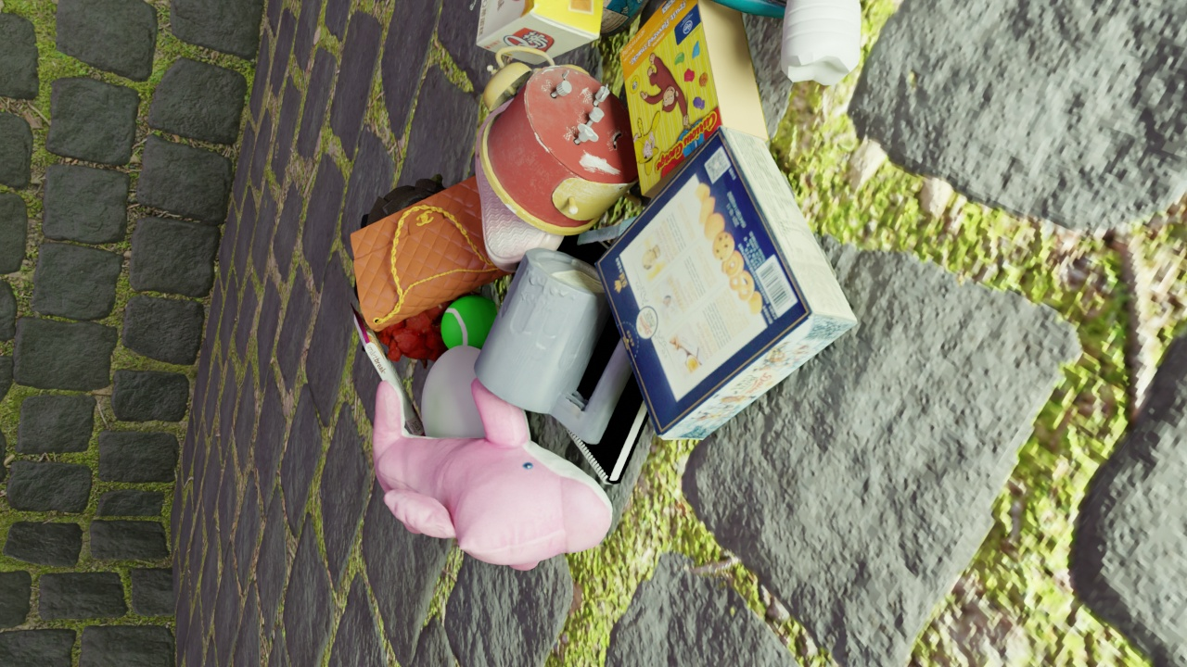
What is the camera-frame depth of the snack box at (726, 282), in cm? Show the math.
Edges: (667, 183), (774, 387)
Actual span across the view: about 14.6 cm
Span in the image = sqrt((774 - 667)^2 + (387 - 183)^2) = 230 px
Focal length: about 850 px
Depth = focal length * actual span / span in the image = 850 * 14.6 / 230 = 54.0 cm
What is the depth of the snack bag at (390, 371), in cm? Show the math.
Edges: (353, 307), (421, 436)
Actual span across the view: about 16.2 cm
Span in the image = sqrt((421 - 353)^2 + (436 - 307)^2) = 146 px
Depth = focal length * actual span / span in the image = 850 * 16.2 / 146 = 94.3 cm
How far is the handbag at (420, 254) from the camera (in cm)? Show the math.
Edges: (356, 287), (482, 229)
Actual span across the view: about 13.7 cm
Span in the image = sqrt((482 - 356)^2 + (287 - 229)^2) = 139 px
Depth = focal length * actual span / span in the image = 850 * 13.7 / 139 = 83.8 cm
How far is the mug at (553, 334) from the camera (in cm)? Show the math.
Edges: (592, 266), (525, 411)
Actual span across the view: about 12.2 cm
Span in the image = sqrt((592 - 525)^2 + (411 - 266)^2) = 160 px
Depth = focal length * actual span / span in the image = 850 * 12.2 / 160 = 64.8 cm
